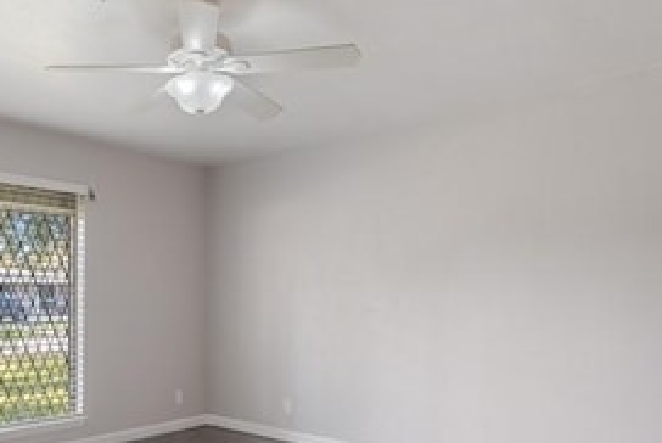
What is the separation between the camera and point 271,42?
324 cm

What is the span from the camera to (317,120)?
4675 mm

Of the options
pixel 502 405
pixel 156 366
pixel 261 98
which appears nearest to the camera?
pixel 261 98

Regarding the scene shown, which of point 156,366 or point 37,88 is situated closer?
point 37,88

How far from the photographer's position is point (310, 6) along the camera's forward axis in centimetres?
290

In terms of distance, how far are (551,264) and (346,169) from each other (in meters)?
1.60

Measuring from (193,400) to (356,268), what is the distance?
193 cm

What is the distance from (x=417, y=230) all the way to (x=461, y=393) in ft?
3.74

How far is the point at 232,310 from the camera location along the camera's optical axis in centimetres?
573

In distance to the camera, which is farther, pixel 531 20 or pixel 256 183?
pixel 256 183

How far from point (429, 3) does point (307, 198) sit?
8.38ft

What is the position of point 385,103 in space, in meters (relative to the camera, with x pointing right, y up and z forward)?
(0.28, 0.70, 4.38)

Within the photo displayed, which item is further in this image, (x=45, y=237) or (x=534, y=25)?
(x=45, y=237)

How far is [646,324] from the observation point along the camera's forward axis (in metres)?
4.04

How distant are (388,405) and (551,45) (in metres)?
2.53

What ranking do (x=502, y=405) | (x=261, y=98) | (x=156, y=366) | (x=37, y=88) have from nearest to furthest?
(x=261, y=98) → (x=37, y=88) → (x=502, y=405) → (x=156, y=366)

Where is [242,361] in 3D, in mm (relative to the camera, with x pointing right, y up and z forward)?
(-783, -1224, 5625)

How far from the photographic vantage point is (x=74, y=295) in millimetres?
4692

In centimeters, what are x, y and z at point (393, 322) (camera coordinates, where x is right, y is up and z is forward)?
(40, -74, 490)

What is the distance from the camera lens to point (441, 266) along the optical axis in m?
4.75

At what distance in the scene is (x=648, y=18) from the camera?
3425 mm

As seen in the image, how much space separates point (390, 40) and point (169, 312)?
10.2 feet

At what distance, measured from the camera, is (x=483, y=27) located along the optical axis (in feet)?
11.0
